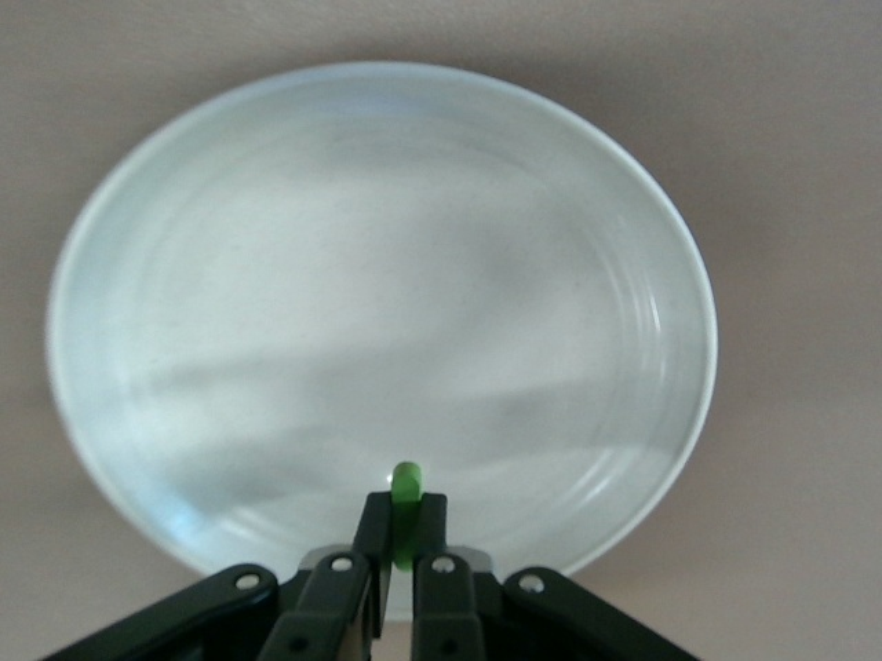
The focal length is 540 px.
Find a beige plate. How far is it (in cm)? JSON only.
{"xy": [276, 276], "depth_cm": 16.4}
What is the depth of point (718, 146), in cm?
15.4
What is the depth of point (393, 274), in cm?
16.6
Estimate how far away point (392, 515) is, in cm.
15.1
